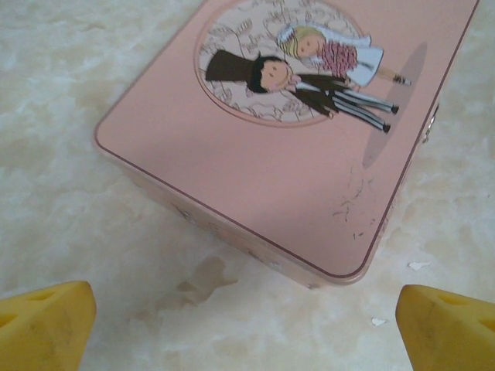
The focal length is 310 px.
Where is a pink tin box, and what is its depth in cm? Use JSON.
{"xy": [275, 124], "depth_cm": 18.2}
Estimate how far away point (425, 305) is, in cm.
8.0
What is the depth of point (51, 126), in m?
0.295
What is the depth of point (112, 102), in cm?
30.1
